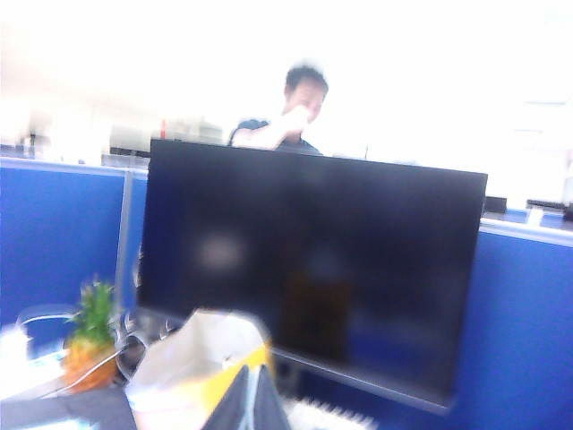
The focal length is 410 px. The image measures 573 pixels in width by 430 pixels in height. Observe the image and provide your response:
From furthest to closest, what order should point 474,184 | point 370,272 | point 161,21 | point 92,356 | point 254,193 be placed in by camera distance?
point 161,21 → point 92,356 → point 254,193 → point 370,272 → point 474,184

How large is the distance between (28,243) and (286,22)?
2.29 meters

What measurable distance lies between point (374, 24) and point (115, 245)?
2.31 metres

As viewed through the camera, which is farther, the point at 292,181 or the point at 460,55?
the point at 460,55

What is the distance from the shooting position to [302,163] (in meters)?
0.68

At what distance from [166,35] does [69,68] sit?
0.63 metres

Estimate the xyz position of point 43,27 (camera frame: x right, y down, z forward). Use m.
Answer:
(-1.468, -1.102, 2.409)

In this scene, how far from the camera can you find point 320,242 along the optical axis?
67.7 centimetres

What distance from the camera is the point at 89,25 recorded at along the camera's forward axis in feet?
8.28

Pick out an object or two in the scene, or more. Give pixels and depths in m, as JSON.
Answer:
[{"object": "pineapple", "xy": [90, 340], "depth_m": 0.804}]

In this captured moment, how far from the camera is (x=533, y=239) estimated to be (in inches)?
25.87

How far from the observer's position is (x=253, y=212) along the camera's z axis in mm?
727

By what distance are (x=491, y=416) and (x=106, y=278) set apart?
898 mm

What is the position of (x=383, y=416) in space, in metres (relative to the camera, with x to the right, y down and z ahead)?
(0.173, 0.380, 0.768)

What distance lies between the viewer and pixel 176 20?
2.63m

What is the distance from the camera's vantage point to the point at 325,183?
2.193 ft

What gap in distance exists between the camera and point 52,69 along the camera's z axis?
2.52m

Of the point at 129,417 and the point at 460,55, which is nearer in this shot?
the point at 129,417
